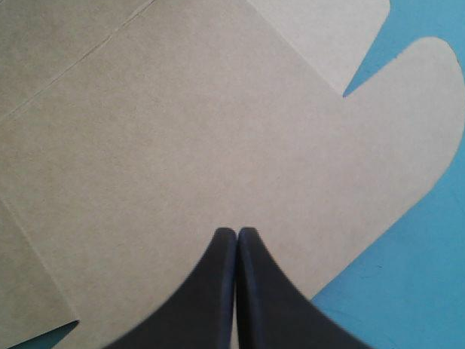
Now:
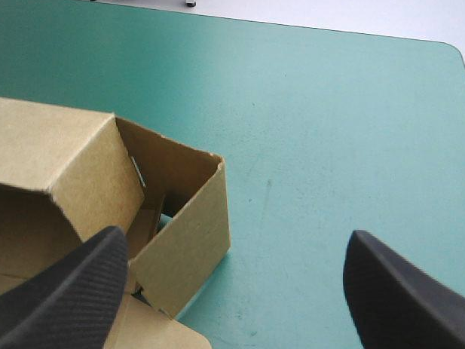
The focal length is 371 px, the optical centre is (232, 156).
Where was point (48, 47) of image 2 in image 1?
out of view
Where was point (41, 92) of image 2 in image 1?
out of view
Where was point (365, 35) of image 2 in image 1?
out of view
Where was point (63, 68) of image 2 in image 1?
out of view
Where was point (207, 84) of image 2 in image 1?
out of view
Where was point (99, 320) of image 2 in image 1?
on the gripper
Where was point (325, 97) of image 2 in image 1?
out of view
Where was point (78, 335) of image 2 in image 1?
on the gripper
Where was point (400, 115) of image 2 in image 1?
out of view
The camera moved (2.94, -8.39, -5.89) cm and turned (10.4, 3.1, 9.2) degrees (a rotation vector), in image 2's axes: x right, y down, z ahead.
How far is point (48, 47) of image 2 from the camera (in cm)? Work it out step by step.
In image 1: out of view, so can't triangulate
Estimated depth ≈ 65.7 cm
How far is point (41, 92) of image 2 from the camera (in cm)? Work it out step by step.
In image 1: out of view, so can't triangulate
Estimated depth ≈ 59.3 cm
